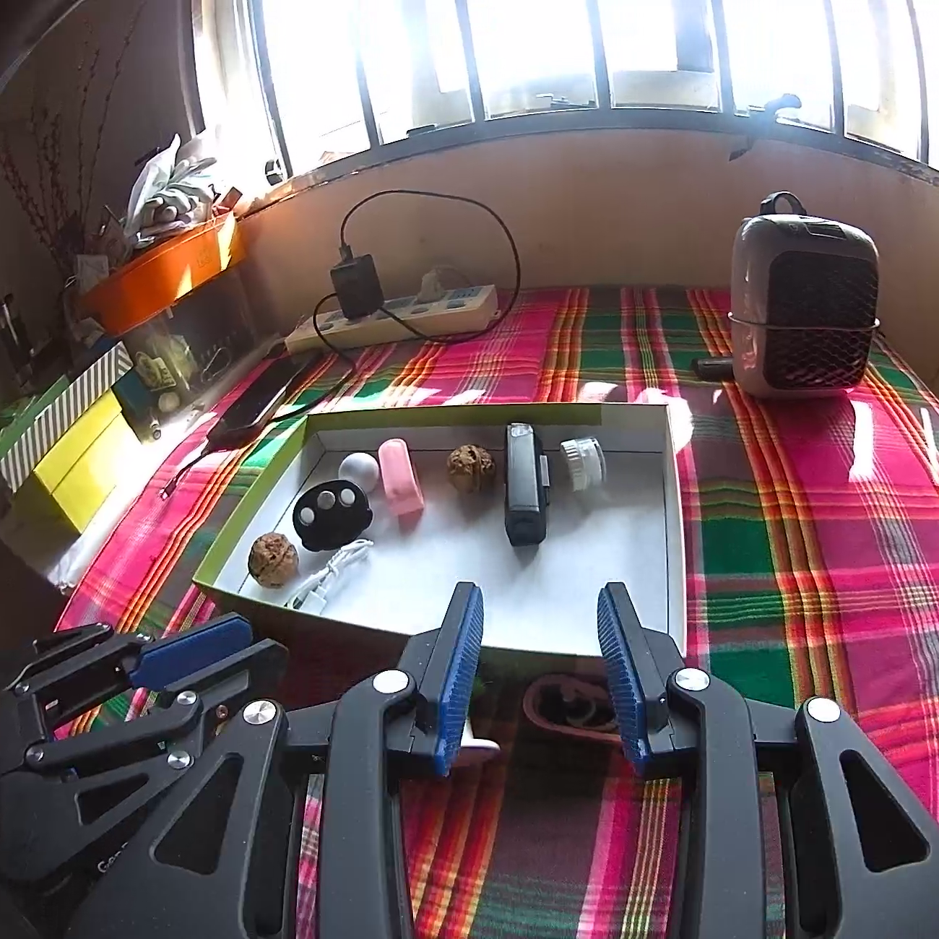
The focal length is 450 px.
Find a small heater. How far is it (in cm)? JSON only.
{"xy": [805, 278], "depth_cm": 21.9}
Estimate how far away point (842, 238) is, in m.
0.203
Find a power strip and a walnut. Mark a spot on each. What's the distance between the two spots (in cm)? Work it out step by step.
Power strip: at (468, 308), depth ≈ 41.5 cm
Walnut: at (468, 464), depth ≈ 23.7 cm
Difference in the image plane ≈ 16.8 cm
Depth difference = 41.5 - 23.7 = 17.8 cm
Total distance = sqrt(difference in the image plane^2 + depth difference^2) = sqrt(16.8^2 + 17.8^2) = 24.5 cm
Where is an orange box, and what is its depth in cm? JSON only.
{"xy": [183, 262], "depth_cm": 36.0}
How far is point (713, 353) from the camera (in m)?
0.350
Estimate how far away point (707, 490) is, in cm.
23.5
